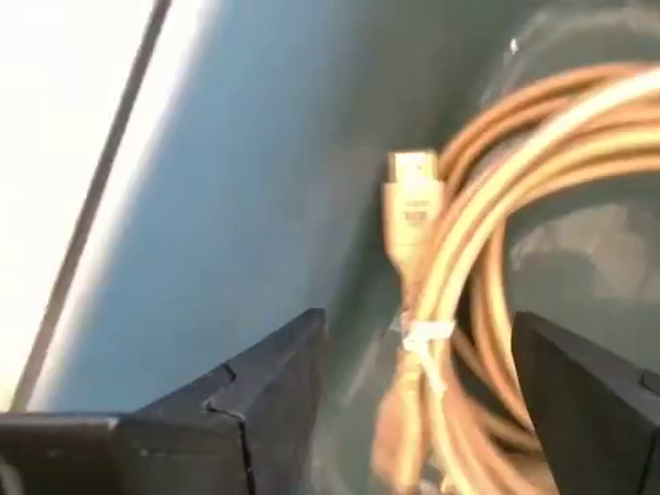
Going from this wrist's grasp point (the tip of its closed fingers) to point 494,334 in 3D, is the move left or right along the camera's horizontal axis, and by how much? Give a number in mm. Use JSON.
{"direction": "right", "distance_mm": 34}

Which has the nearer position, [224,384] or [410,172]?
[224,384]

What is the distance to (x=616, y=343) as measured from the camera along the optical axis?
14.5 cm

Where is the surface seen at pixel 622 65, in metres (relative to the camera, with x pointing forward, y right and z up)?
(0.145, 0.102, 0.064)

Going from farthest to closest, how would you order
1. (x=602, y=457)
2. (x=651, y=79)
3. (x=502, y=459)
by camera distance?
(x=502, y=459) → (x=651, y=79) → (x=602, y=457)

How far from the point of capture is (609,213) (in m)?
0.150

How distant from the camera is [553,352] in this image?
80 millimetres

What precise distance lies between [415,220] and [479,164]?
0.032 meters

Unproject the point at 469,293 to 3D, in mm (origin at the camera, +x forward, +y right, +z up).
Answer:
(156, 50, -17)

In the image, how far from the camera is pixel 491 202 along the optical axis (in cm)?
13.0

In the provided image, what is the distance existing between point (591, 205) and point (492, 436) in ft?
0.299

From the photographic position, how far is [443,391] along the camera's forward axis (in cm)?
13.5

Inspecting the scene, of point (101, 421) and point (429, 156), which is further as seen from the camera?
point (429, 156)

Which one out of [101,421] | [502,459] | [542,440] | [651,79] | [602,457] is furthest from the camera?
[502,459]

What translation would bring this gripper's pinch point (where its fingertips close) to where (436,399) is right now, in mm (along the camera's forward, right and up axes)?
(26, 11, -27)

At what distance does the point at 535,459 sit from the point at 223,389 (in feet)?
0.425

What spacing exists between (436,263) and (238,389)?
0.084 metres

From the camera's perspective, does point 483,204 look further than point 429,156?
No

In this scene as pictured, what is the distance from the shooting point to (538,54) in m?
0.162

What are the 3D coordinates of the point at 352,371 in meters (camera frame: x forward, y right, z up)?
(0.183, 0.010, -0.051)

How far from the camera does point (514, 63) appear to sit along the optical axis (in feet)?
0.542

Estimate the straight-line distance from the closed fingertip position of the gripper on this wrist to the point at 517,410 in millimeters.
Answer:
65

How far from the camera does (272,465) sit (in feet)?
0.237

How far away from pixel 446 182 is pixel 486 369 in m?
0.067

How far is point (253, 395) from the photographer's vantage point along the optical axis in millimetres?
66

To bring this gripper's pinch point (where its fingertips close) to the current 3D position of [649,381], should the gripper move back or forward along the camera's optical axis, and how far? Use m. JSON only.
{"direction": "back", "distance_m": 0.043}

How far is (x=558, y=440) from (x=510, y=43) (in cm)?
14.5
